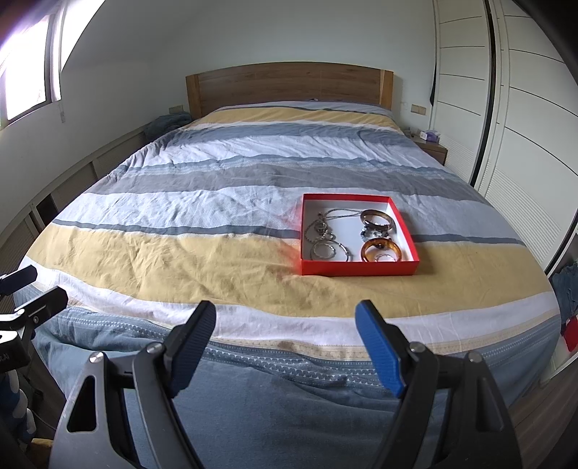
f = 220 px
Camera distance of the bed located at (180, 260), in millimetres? 378 millimetres
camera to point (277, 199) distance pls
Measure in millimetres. 528 millimetres
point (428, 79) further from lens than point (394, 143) yes
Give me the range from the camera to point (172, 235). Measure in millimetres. 440 millimetres
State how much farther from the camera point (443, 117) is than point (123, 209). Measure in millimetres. 877 millimetres
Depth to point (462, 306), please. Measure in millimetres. 276 millimetres
